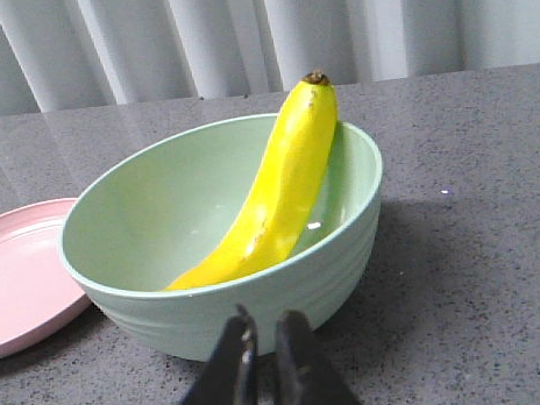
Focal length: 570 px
The green bowl located at <191, 322> lies at roughly 274 mm from the camera.
From the lens, point <106, 303> is about 286 mm away.
Measured in 3D, the distance from the banana located at <278, 196> to point <481, 113> is 279 mm.
The segment joining point <154, 160> and the green bowl located at <191, 322> has a length of 182 mm.
Point <481, 113> lies at roughly 552 mm from the camera.
Point <172, 23> sits 736 mm from the camera.
